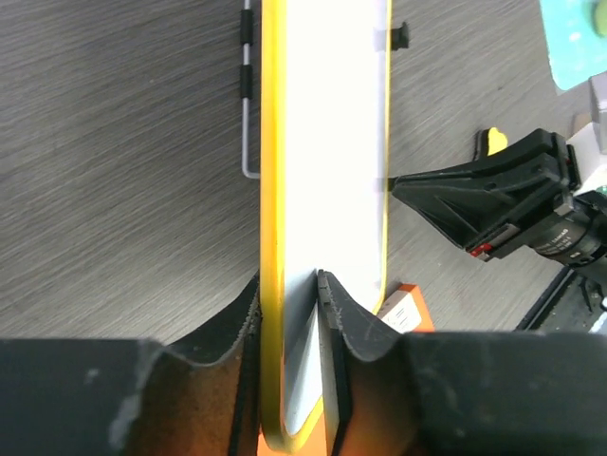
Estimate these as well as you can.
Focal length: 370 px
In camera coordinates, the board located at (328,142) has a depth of 16.2 centimeters.
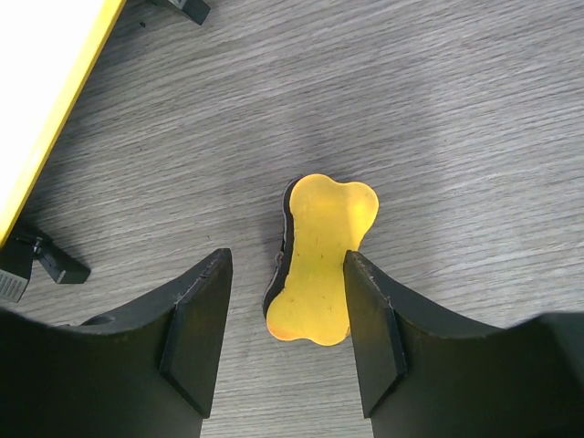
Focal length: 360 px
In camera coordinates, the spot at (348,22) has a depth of 15.9 centimeters.
